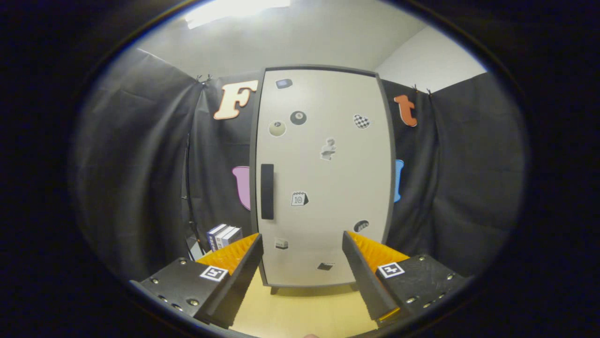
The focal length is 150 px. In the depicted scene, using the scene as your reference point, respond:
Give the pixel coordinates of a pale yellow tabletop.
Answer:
[300,310]

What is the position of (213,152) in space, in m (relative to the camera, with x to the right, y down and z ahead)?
(-0.457, -0.134, 0.684)

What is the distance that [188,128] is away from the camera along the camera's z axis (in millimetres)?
635

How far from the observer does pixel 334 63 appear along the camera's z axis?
1723 millimetres

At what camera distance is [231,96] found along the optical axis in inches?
25.31

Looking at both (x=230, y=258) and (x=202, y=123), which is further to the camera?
(x=202, y=123)

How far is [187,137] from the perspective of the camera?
64.1 centimetres

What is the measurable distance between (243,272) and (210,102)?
3.017 ft

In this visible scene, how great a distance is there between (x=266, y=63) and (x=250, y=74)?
4.902 ft

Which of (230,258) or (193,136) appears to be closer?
(230,258)

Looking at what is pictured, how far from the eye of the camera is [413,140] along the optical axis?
2.238 feet

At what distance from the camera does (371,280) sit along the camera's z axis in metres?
0.064

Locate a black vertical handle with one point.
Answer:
(267, 191)

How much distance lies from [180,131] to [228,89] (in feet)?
1.206

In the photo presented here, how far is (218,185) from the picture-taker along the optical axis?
0.697m

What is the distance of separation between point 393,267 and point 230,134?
79.9 centimetres

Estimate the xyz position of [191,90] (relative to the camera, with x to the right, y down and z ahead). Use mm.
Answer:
(-642, -551, 562)

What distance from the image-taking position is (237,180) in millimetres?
693

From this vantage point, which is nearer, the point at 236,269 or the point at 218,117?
the point at 236,269

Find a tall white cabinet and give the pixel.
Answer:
[323,178]

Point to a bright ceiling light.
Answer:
[234,9]
